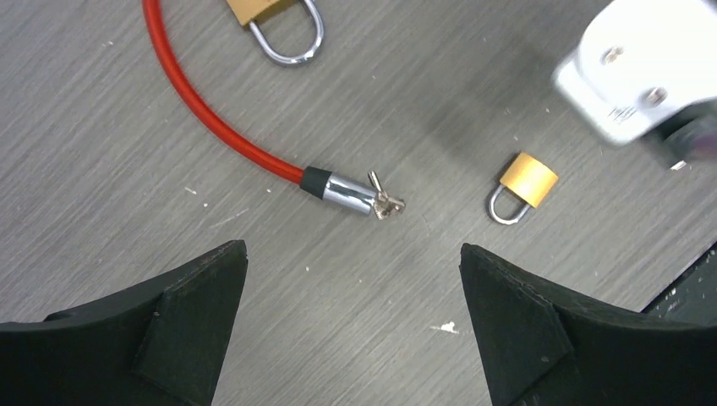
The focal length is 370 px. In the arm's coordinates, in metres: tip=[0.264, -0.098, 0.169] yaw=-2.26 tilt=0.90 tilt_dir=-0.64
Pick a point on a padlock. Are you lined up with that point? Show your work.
Padlock: pixel (528, 179)
Spot straight below the gripper: (364, 231)
Gap right in the picture ≈ 0.130 m
Gap up in the picture ≈ 0.041 m
Picture right, in the arm's axes = (cos(yaw), sin(yaw)) = (cos(-2.26), sin(-2.26)) = (-0.636, -0.772)
Picture up, in the arm's axes = (-sin(yaw), cos(yaw)) = (0.772, -0.636)
Move = gap right * picture right + gap up * picture up = 0.130 * (-0.636, -0.772) + 0.041 * (0.772, -0.636) = (-0.051, -0.126) m
Target = tip + move = (0.264, -0.098) + (-0.051, -0.126) = (0.213, -0.224) m
Distance to move = sqrt((-0.051)^2 + (-0.126)^2) = 0.136 m
Lined up (within 0.02 m)? 0.136 >= 0.02, so no
